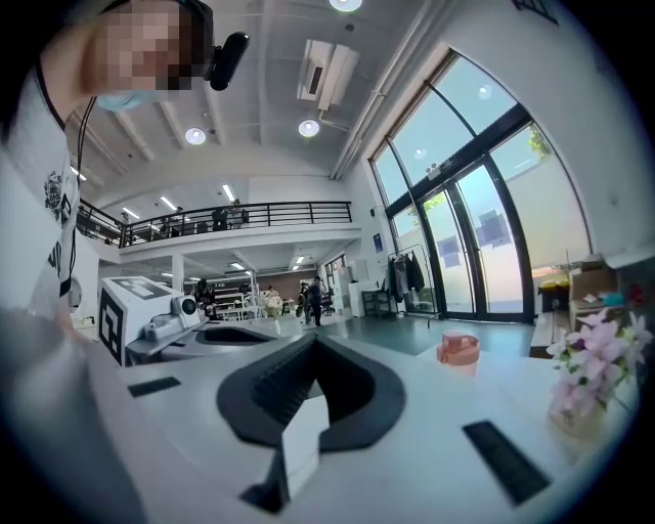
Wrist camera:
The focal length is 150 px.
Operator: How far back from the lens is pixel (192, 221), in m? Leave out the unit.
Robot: 3.76
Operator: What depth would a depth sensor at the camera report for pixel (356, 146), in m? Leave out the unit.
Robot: 3.60
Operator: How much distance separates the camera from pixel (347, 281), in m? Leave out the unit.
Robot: 4.97
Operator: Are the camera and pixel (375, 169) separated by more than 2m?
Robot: Yes
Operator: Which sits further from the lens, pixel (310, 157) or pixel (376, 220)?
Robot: pixel (310, 157)
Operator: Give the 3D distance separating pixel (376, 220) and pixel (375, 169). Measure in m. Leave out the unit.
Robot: 1.54
